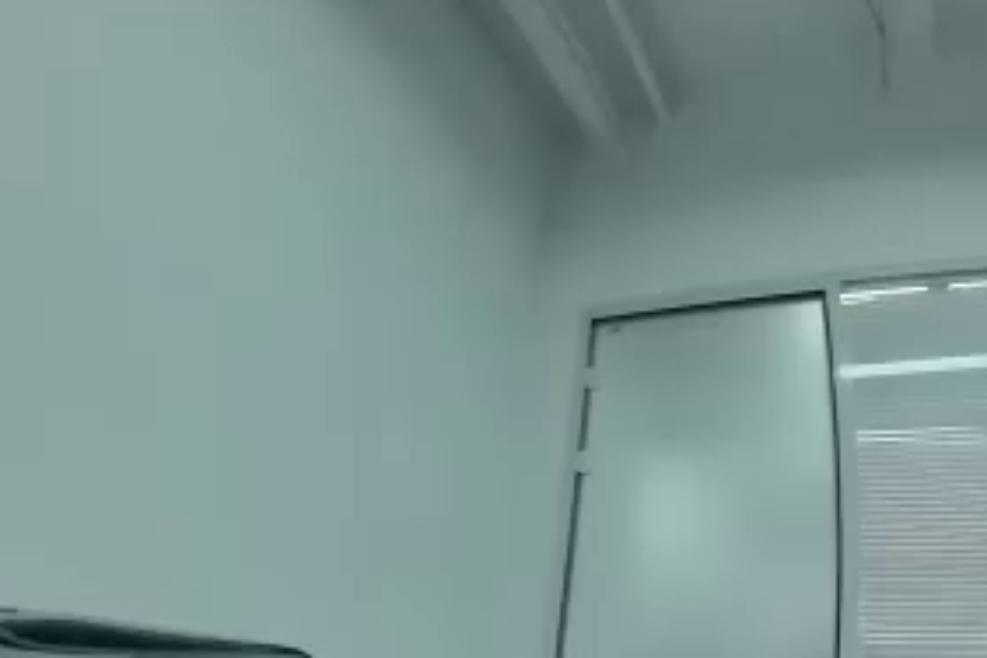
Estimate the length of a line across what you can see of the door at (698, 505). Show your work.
Actual span ≈ 89.5 cm
Edges: (572, 502), (838, 509)
Apparent span = √((838 - 572)² + (509 - 502)²) = 266 px
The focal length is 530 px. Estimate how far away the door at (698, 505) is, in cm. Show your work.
Distance = focal length · actual span / apparent span = 530 · 89.5 / 266 = 178.3 cm
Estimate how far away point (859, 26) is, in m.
1.863
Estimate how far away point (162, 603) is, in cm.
90.1
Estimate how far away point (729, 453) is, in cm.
170.2
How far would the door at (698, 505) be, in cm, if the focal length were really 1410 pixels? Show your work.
Distance = focal length · actual span / apparent span = 1410 · 89.5 / 266 = 474.4 cm
